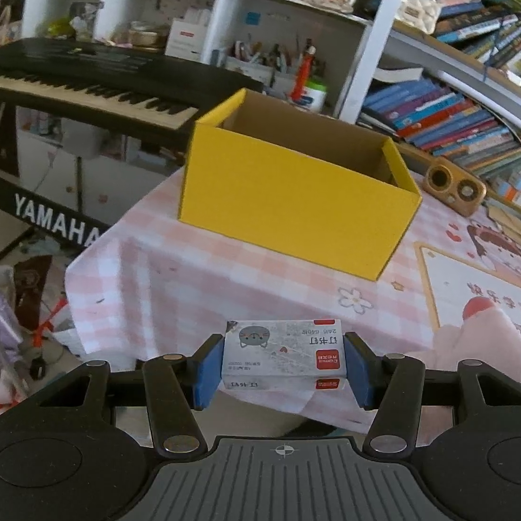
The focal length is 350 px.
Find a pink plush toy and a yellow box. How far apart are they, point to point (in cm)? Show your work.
Pink plush toy: pixel (488, 337), depth ≈ 17.2 cm
Yellow box: pixel (286, 179), depth ≈ 33.5 cm
Offset in the image plane ≈ 16.5 cm
Depth offset = 33.5 − 17.2 = 16.3 cm
Distance = √(offset in the image plane² + depth offset²) = √(16.5² + 16.3²) = 23.2 cm
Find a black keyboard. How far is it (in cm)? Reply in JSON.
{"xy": [147, 96], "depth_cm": 64.8}
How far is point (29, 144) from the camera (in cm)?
104.9
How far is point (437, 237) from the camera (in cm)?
55.4
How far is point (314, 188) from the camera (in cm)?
33.7
